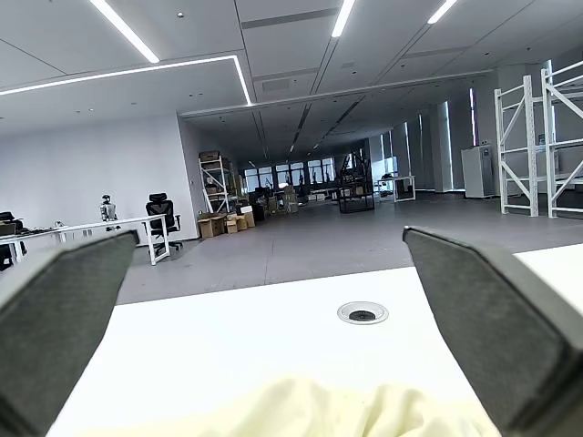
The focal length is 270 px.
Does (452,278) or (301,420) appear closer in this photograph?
(452,278)

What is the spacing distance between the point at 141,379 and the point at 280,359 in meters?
0.160

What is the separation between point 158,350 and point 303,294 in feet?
0.778

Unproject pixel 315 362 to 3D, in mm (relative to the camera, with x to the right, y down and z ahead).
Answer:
(28, 148, 309)

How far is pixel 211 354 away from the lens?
0.352 m

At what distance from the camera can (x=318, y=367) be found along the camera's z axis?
0.301 metres

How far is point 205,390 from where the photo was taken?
286mm

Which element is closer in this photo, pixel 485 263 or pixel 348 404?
pixel 485 263

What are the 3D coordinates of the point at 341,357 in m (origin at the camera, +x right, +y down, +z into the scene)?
(0.058, 0.144, 0.314)

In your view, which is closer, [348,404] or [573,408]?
[573,408]

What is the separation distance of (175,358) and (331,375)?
20.2 centimetres

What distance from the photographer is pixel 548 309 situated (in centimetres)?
4.6

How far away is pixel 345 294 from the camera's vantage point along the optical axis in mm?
466

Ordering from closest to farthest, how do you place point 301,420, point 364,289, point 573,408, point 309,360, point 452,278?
point 573,408 → point 452,278 → point 301,420 → point 309,360 → point 364,289

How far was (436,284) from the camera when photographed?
0.078 m

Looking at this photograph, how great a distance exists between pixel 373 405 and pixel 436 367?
0.091 meters

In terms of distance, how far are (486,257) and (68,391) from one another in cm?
9.3

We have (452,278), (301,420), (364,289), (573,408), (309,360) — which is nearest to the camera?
(573,408)

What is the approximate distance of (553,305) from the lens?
47 mm

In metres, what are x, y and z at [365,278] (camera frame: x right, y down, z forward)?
(0.142, 0.089, 0.518)

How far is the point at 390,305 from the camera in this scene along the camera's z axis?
415 mm

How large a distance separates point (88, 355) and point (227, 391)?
0.829ft

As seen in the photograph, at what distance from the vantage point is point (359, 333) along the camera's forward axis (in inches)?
14.00
